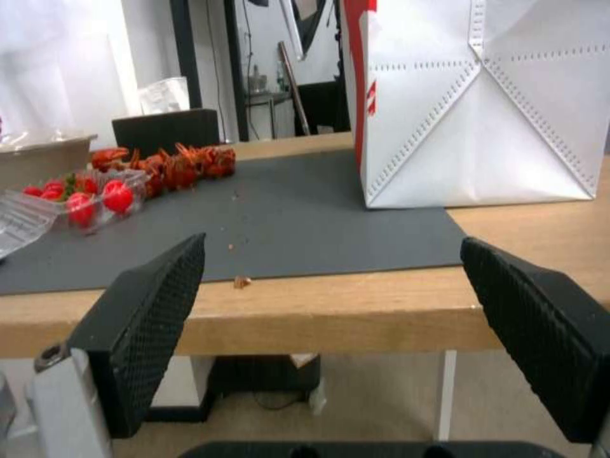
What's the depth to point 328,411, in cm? 115.3
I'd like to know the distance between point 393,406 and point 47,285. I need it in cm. 116.1
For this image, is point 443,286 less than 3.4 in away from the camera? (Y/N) N
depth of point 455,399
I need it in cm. 108.1
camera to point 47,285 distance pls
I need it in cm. 23.5
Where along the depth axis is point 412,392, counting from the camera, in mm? 1199
